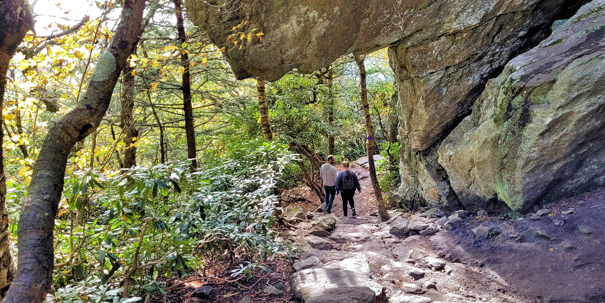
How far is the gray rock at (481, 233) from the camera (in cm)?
574.2
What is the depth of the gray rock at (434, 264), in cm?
511.3
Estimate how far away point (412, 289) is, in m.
4.211
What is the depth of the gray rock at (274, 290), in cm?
423.0
